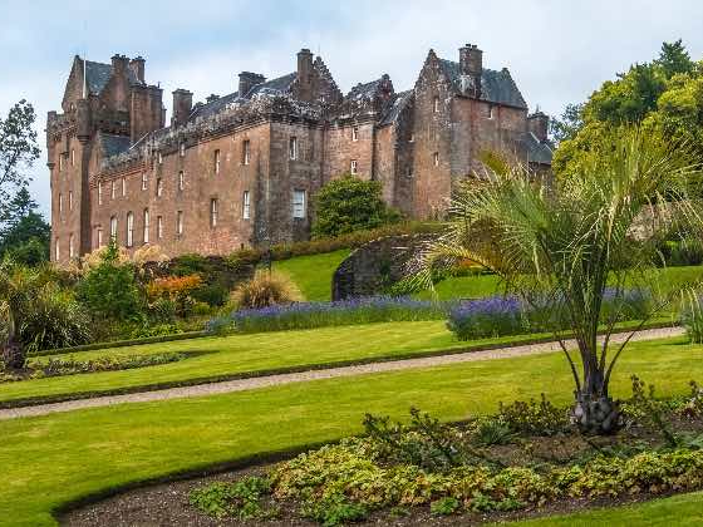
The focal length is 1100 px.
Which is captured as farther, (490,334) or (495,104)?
(495,104)

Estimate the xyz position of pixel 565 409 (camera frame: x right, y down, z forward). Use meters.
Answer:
(2.35, 1.60, 11.97)

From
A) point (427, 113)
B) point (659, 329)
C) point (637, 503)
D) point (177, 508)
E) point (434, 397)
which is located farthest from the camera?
point (427, 113)

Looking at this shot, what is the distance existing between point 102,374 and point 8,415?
5251 millimetres

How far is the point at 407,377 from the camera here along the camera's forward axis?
637 inches

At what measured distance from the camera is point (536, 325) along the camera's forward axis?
20.4 meters

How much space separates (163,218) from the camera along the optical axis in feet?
214

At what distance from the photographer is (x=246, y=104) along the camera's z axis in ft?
187

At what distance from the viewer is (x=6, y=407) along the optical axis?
16.9 metres

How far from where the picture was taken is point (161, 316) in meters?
35.5

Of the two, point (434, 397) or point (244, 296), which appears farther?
point (244, 296)

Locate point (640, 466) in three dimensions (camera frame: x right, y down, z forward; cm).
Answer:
(239, 168, 901)

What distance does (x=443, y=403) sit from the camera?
44.6ft

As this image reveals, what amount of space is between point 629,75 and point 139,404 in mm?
45240

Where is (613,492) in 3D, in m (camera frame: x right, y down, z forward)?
(2.10, 1.84, 8.76)

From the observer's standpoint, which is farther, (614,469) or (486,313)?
(486,313)

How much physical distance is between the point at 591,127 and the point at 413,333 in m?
30.9

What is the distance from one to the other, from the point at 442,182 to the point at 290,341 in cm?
3036

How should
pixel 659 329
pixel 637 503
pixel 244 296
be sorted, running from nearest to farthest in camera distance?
pixel 637 503 < pixel 659 329 < pixel 244 296

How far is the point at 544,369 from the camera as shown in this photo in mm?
15649

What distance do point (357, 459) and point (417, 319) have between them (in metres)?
18.5

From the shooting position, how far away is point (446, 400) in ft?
45.1

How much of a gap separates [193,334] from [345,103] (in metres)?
29.3
